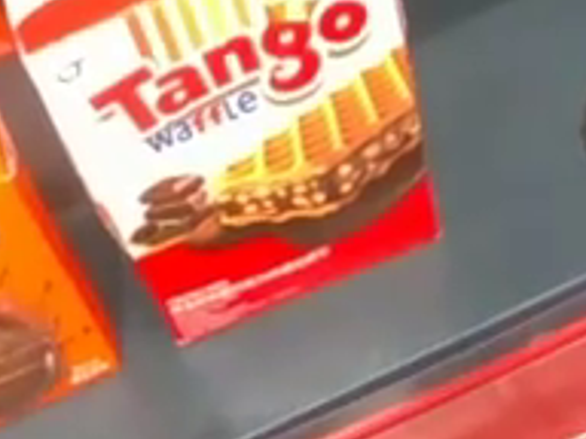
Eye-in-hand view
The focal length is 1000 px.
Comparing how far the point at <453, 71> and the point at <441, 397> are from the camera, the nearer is the point at <441, 397>.
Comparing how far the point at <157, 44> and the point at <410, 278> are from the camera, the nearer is the point at <157, 44>.
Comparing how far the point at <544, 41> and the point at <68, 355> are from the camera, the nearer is the point at <68, 355>.
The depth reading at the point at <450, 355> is 32.5 centimetres.
